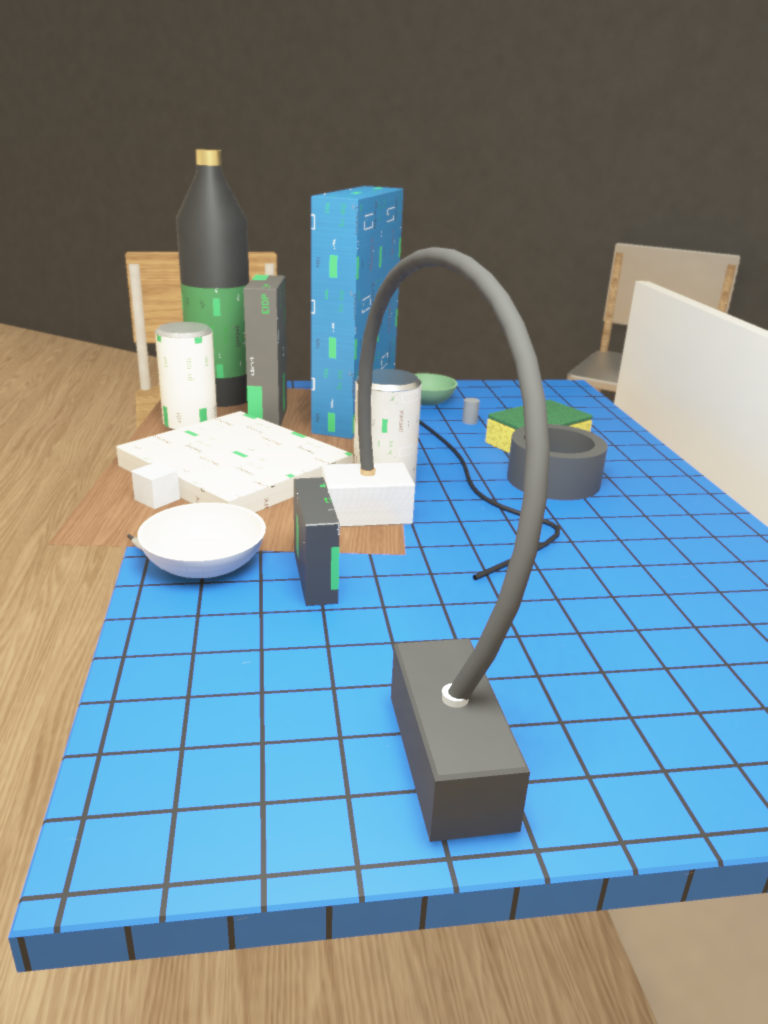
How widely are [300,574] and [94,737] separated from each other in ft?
0.720

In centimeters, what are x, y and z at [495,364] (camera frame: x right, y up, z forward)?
(47.9, 63.3, 338.3)

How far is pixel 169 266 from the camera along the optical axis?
7.314 ft

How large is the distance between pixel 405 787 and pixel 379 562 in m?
0.264

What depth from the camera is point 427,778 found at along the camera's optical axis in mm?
425

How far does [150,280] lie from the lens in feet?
7.321

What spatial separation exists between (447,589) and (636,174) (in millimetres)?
2676

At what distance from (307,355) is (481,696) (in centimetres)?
351.1

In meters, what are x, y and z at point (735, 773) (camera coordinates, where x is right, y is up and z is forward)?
(0.216, -0.161, 0.484)

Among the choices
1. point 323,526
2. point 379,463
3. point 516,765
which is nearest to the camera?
point 516,765

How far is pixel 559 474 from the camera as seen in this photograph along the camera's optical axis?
81.9cm

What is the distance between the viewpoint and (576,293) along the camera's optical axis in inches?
122.32

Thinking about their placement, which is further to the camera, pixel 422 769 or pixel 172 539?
pixel 172 539

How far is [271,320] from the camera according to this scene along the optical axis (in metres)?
0.917

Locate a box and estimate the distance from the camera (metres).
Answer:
(316, 541), 0.605 metres

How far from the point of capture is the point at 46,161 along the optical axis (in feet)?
13.740

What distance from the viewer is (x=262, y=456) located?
84.4 cm

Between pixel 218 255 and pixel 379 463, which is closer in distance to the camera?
pixel 379 463
